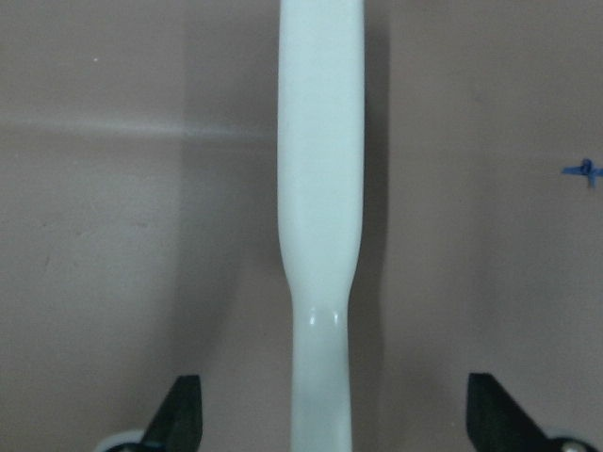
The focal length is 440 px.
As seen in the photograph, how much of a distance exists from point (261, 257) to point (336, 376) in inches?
3.45

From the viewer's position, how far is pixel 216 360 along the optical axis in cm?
24.3

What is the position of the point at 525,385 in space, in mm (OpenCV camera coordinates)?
(123, 88, 242)

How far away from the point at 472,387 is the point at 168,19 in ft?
0.815

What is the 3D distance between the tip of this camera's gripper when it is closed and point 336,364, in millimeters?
22

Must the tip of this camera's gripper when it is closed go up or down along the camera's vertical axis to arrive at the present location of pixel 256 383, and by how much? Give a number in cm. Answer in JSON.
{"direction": "down", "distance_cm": 2.9}

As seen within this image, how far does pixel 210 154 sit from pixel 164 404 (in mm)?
156

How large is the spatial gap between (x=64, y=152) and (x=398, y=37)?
204mm

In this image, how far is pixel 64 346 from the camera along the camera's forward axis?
9.56 inches

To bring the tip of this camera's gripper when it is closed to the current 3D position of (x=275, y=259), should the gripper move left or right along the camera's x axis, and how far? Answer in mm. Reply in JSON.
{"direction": "left", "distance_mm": 28}

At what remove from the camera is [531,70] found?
0.255 metres

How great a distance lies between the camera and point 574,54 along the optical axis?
0.256 meters

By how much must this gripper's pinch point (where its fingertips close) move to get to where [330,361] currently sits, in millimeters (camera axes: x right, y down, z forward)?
(-2, -2, 21)

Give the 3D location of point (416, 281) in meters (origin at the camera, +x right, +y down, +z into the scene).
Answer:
(0.064, 0.030, 0.246)

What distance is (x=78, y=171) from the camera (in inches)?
9.83

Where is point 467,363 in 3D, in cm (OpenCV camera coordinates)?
(9.1, 7.5, 24.3)

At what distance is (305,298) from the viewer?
7.34 inches

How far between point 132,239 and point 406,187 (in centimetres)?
15.8

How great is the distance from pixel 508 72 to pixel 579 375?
6.98 inches

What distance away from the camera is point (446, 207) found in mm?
249

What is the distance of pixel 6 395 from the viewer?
241 mm

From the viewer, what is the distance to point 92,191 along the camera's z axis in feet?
0.816
